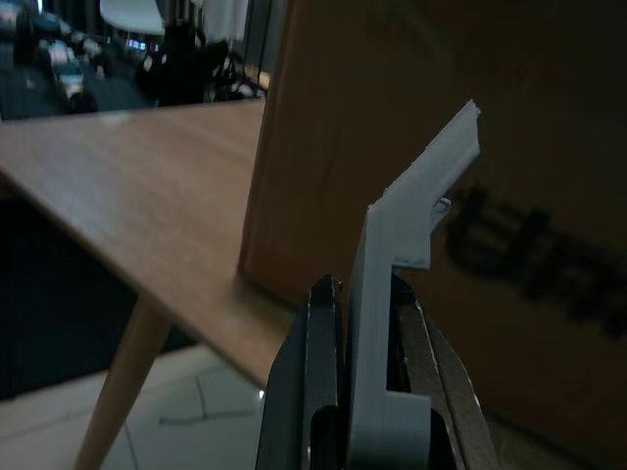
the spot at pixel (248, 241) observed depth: 23 cm
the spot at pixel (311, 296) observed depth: 9 cm
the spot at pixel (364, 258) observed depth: 7 cm
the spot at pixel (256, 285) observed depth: 25 cm
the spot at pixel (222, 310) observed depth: 23 cm
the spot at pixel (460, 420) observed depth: 6 cm
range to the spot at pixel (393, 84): 16 cm
